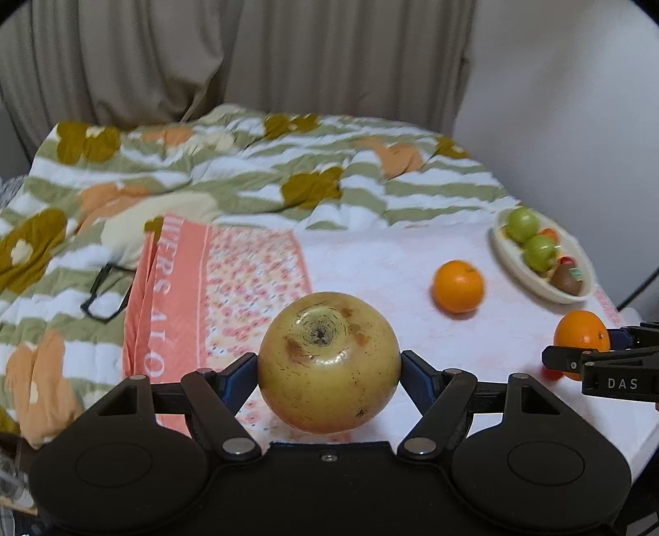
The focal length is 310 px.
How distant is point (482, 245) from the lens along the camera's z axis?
0.409 metres

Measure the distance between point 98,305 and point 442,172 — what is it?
1040 millimetres

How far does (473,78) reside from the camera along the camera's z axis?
1.075 m

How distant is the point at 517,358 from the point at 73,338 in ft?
2.289

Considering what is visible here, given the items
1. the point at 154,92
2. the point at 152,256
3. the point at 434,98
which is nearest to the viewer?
the point at 152,256

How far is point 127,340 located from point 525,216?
1.742ft

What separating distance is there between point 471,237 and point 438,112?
127.4cm

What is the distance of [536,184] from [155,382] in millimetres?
1268

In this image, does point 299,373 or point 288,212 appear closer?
point 299,373

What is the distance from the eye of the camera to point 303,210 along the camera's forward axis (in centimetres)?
71.5

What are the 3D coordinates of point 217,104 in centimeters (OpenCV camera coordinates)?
(-49.7, -80.5, 112.0)

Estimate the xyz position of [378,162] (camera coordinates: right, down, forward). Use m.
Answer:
(0.142, -0.363, 0.838)

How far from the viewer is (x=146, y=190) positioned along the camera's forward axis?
68.6 cm

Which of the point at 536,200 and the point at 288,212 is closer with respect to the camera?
the point at 288,212

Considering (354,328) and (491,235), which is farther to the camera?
(491,235)

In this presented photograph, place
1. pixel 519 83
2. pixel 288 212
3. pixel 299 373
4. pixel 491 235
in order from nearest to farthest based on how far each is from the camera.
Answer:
pixel 299 373, pixel 491 235, pixel 288 212, pixel 519 83

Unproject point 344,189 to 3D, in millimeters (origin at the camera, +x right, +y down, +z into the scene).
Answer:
(34, -234, 710)

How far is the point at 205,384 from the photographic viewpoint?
0.309ft

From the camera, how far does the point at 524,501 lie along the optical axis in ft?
0.123

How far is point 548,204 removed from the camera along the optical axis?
899mm

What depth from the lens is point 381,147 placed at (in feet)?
3.005

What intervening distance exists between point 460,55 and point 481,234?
1224mm

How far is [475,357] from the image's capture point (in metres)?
0.287
